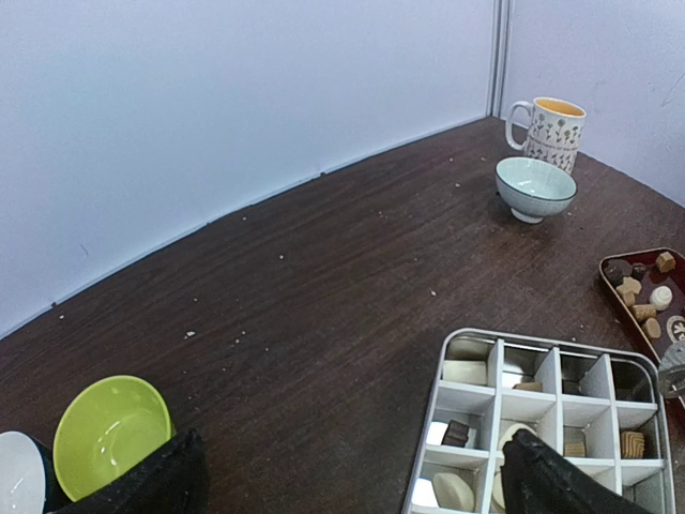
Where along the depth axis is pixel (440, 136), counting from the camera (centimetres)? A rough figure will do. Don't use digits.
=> Sixty-six centimetres
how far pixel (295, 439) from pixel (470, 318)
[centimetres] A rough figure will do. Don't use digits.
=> Nineteen centimetres
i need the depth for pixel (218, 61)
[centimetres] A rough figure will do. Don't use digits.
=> Forty centimetres
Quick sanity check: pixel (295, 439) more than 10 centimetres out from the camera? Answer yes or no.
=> Yes
